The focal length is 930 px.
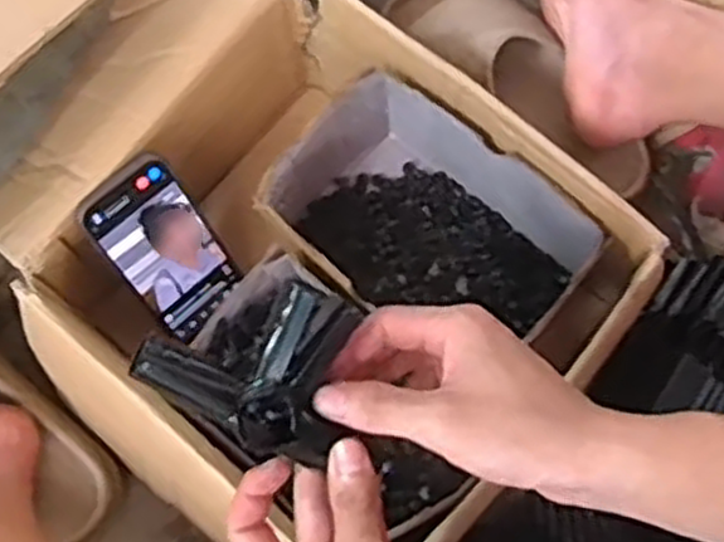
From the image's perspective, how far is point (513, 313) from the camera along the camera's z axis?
26.85 inches

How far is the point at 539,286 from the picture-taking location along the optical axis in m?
0.690

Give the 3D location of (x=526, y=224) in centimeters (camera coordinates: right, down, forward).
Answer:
(12.6, -3.5, 70.7)

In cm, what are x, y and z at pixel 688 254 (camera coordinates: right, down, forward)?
(25.2, -1.3, 71.7)

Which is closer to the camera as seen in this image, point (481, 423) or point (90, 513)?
point (481, 423)

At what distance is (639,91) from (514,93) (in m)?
0.092

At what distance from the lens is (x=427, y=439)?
42.1 centimetres

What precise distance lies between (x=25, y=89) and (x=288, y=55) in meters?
0.248

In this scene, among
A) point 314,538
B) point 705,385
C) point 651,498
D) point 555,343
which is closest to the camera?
point 651,498

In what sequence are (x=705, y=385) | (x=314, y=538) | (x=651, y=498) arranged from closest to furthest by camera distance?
1. (x=651, y=498)
2. (x=314, y=538)
3. (x=705, y=385)

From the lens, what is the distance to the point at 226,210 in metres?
0.759

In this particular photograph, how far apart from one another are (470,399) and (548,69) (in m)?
0.389

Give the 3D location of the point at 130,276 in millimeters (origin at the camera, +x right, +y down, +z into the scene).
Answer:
(-162, 3, 647)

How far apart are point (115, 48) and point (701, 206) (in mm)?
464

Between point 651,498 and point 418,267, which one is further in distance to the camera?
point 418,267

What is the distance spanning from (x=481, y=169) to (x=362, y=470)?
1.012 feet

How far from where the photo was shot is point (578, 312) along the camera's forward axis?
708 mm

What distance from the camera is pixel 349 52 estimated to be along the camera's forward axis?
711mm

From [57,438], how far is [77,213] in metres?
0.170

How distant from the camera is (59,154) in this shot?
659 millimetres

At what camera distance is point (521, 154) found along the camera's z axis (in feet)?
2.086

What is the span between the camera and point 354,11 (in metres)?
0.657

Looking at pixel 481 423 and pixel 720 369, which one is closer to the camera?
pixel 481 423
